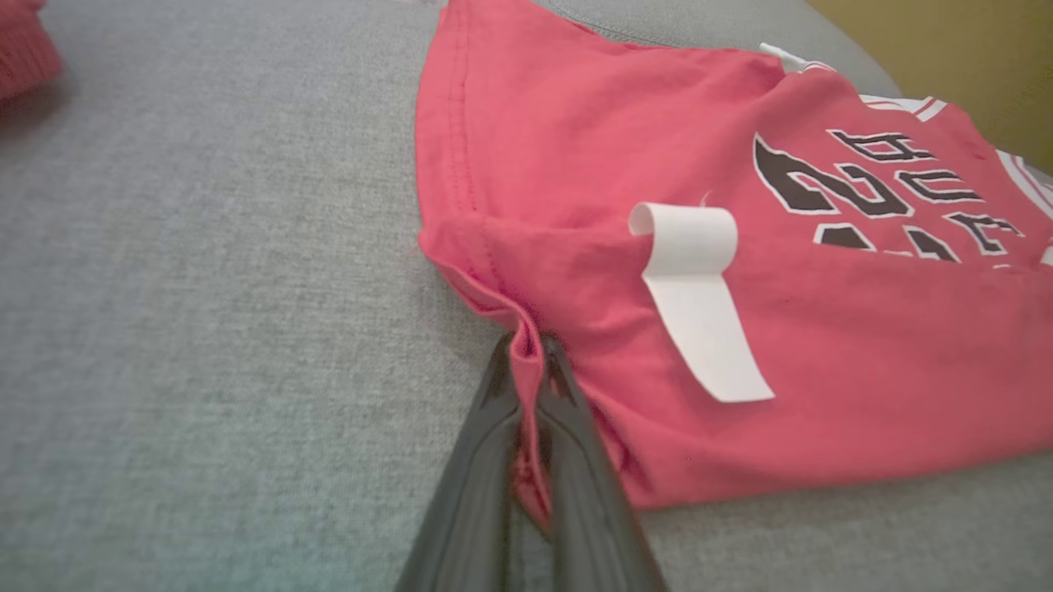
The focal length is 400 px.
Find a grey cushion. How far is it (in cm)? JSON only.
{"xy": [206, 289], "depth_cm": 9.1}
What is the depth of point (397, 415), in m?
0.085
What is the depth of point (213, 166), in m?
0.111
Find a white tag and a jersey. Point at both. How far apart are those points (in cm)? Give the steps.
White tag: pixel (695, 304), depth ≈ 10.5 cm
Jersey: pixel (576, 164), depth ≈ 14.2 cm
Gap in the image plane ≈ 5.7 cm
Depth gap = 14.2 - 10.5 = 3.7 cm
Total distance = √(gap in the image plane² + depth gap²) = √(5.7² + 3.7²) = 6.8 cm
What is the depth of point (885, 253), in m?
0.132
